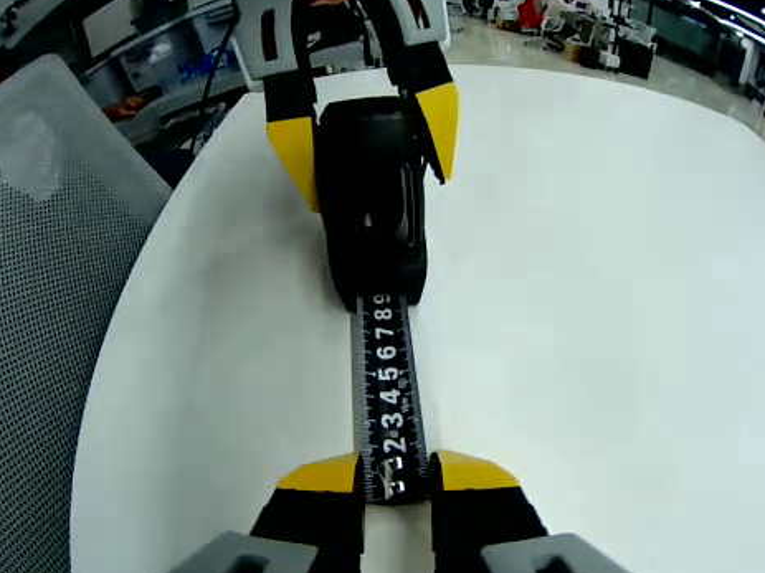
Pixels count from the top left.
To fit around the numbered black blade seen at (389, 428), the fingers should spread 23 mm.
